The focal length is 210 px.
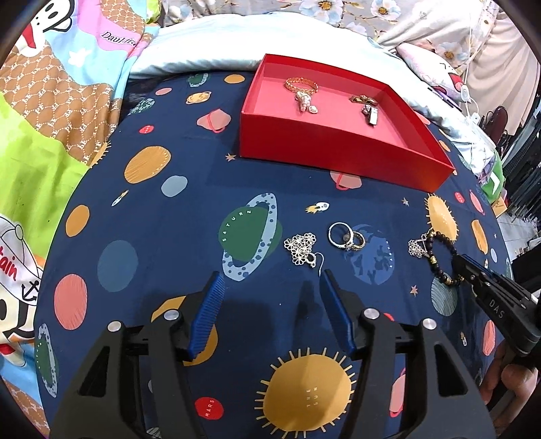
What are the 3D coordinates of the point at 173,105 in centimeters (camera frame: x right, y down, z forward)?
(-13.9, -16.4, 24.2)

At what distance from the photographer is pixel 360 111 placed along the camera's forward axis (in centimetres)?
28.5

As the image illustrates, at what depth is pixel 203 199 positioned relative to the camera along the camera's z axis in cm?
16.3

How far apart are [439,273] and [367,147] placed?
0.474ft

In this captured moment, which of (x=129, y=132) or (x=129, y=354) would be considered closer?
(x=129, y=354)

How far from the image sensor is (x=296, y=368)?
107mm

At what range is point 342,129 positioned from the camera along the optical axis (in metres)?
0.152

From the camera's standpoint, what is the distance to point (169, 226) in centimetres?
14.7

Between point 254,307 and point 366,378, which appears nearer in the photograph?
point 366,378

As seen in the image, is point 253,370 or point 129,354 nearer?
point 129,354

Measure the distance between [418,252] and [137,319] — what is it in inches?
9.55

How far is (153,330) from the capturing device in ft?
0.203

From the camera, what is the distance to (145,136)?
200mm

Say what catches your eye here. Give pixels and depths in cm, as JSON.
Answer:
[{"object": "flower earring", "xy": [303, 250], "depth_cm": 15.1}]

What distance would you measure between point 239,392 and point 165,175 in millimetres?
184

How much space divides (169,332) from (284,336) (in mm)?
80

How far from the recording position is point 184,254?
138 mm

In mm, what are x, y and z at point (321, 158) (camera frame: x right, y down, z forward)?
(47, -57, 183)
